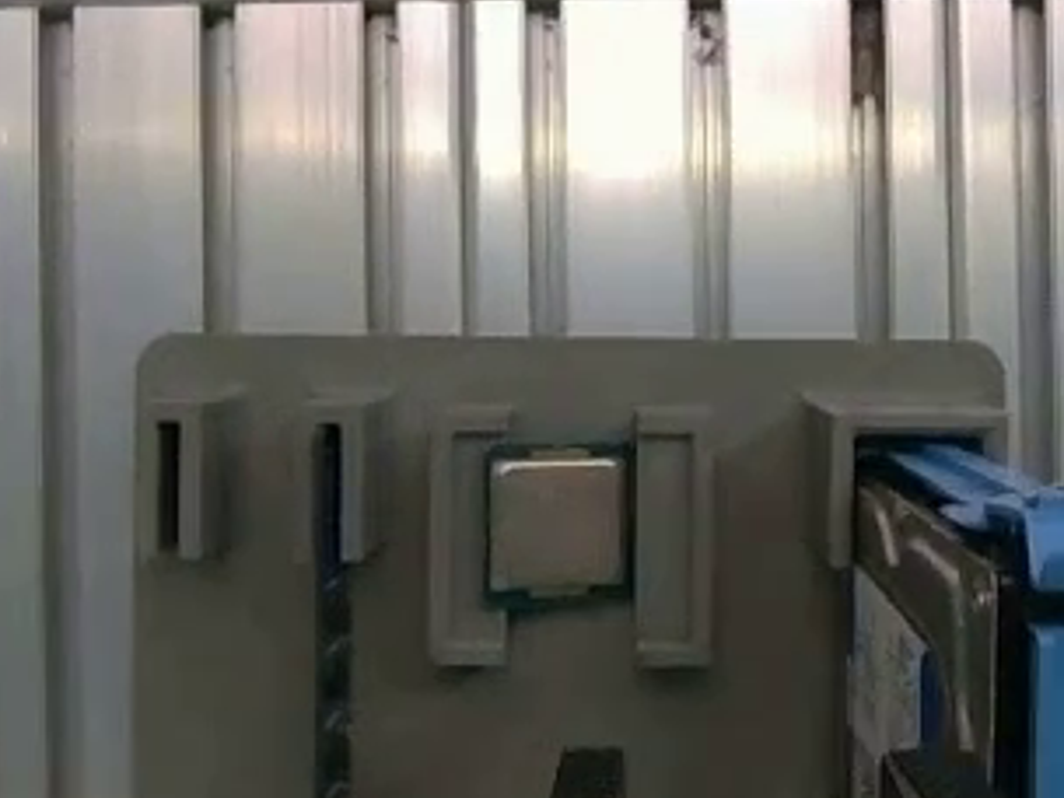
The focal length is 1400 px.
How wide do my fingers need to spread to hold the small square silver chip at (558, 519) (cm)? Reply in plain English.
The real width of the small square silver chip at (558, 519) is roughly 3.1 cm.
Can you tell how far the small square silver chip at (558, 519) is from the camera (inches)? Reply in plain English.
The distance from the camera to the small square silver chip at (558, 519) is 12.6 in.
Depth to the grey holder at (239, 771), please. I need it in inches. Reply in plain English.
Relative to the camera, the grey holder at (239, 771) sits at a depth of 12.9 in.
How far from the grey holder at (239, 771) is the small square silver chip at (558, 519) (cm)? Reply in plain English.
The estimated distance from the grey holder at (239, 771) to the small square silver chip at (558, 519) is 9.8 cm.
